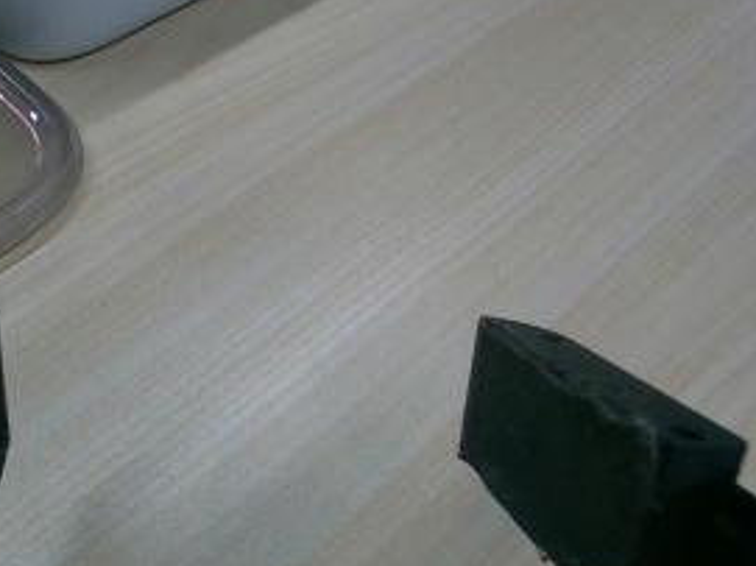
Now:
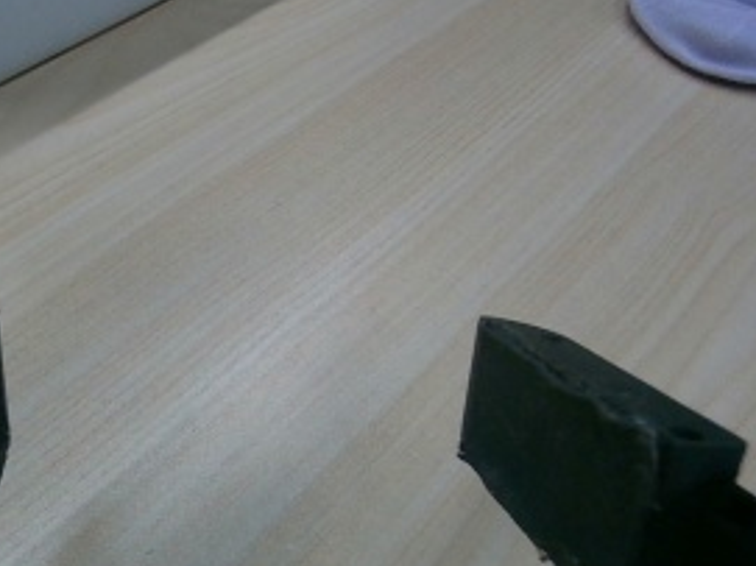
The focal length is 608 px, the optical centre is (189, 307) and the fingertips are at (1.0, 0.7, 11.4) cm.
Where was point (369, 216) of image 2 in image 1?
[476, 186]
